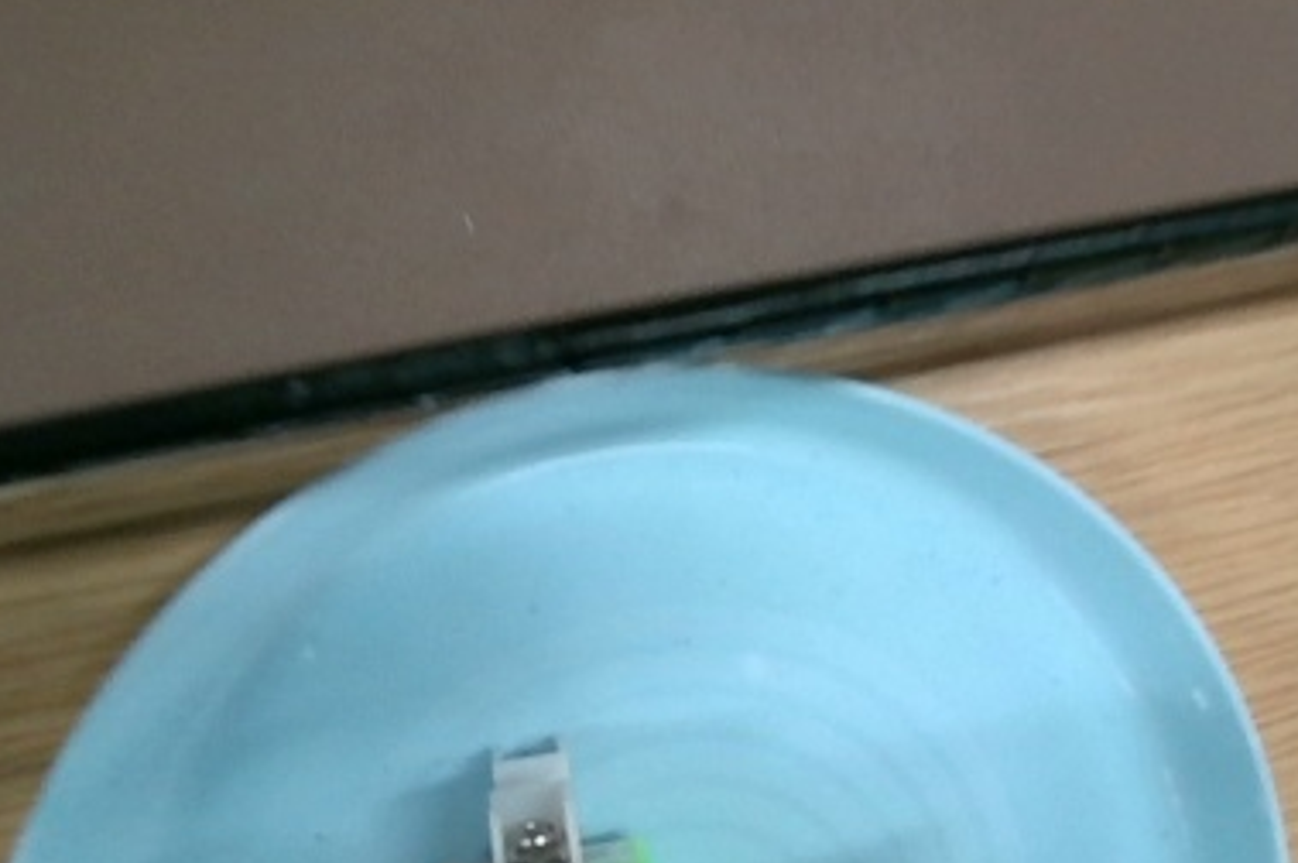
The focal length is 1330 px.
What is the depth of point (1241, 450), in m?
0.225
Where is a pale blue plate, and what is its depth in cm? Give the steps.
Position in the image: (912, 727)
Edge pixels: (32, 818), (1275, 818)
Span in the image = 1275 − 32 = 1243 px
True span ≈ 18.1 cm
Depth = focal length × true span ÷ span in the image = 1330 × 18.1 ÷ 1243 = 19.4 cm
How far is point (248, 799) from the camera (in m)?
0.185
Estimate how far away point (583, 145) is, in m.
0.351
